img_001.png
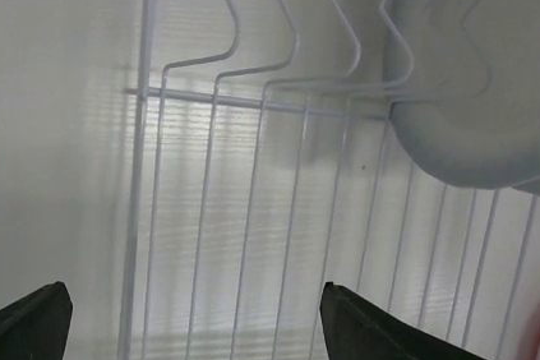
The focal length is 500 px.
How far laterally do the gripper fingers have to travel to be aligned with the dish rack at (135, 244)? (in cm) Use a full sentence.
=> The lateral offset of the dish rack at (135, 244) from the gripper fingertips is 4.2 cm to the left.
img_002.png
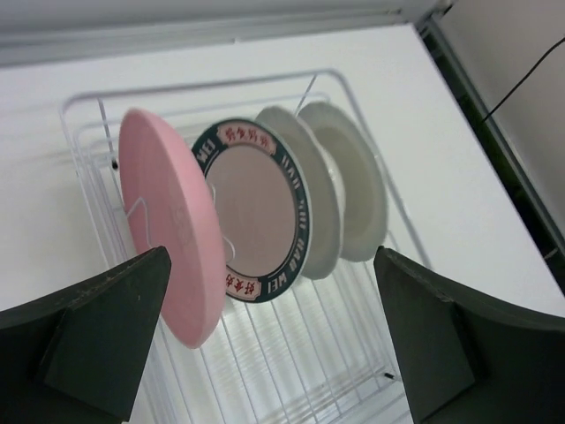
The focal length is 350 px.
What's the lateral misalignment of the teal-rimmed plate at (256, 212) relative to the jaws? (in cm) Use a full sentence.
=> Laterally, the teal-rimmed plate at (256, 212) lies away from the gripper tips by 2.0 cm to the left.
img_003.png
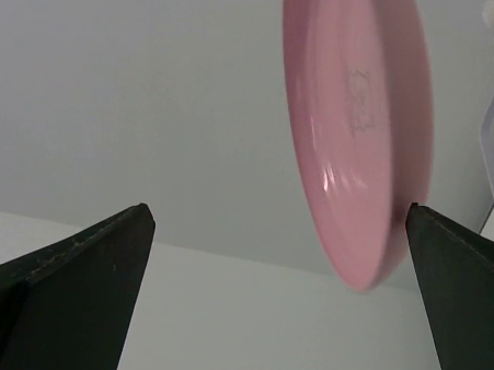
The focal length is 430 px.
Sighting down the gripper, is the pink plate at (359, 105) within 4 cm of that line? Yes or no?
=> no
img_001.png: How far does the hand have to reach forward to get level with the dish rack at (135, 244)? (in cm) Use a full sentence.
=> Ignoring sideways offset, the dish rack at (135, 244) is ahead of the fingertips along the tool axis by 11.3 cm.
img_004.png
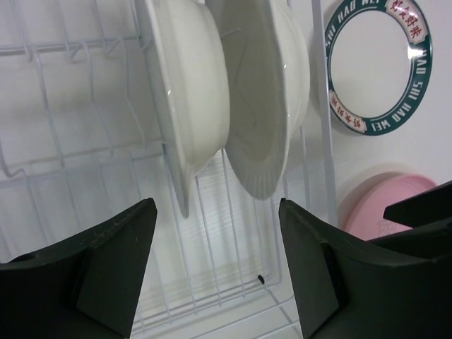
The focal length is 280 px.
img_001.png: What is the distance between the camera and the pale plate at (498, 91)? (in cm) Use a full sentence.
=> The distance between the lens and the pale plate at (498, 91) is 25.5 cm.
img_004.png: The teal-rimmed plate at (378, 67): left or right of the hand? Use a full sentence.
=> With the gripper as reference, the teal-rimmed plate at (378, 67) sits to the right.
